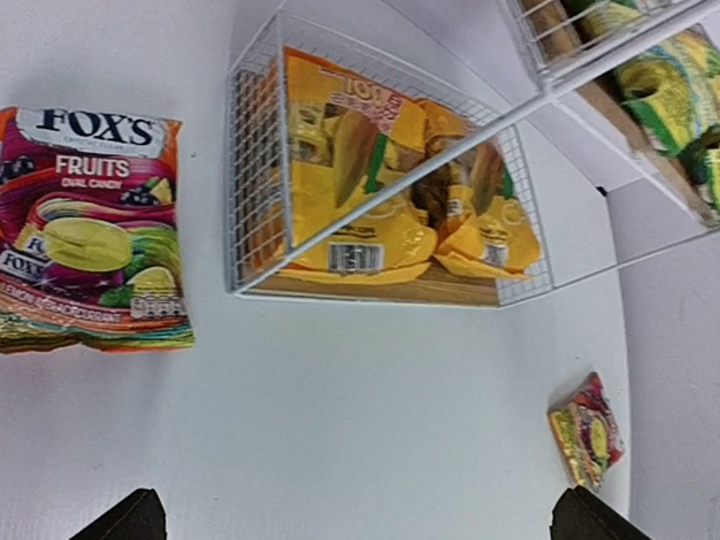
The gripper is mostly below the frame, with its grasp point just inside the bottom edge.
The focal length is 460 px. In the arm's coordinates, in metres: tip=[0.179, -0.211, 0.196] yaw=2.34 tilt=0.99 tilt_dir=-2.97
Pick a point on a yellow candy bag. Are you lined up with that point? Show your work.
Yellow candy bag: pixel (488, 239)
Spot straight below the gripper: (142, 456)
Offset right in the picture ≈ 0.244 m
Offset up in the picture ≈ 0.180 m
Picture right, in the arm's axes = (cos(yaw), sin(yaw)) = (cos(2.34), sin(2.34)) = (-0.696, 0.718)
Picture up, in the arm's axes = (-sin(yaw), cos(yaw)) = (-0.718, -0.696)
Move = offset right · picture right + offset up · picture up = 0.244 · (-0.696, 0.718) + 0.180 · (-0.718, -0.696) = (-0.299, 0.050) m
New position = tip + move = (0.179, -0.211) + (-0.299, 0.050) = (-0.120, -0.161) m
Distance to move = √((-0.299)² + 0.050²) = 0.303 m
Lined up (within 0.02 m)? 0.303 ≥ 0.02, so no
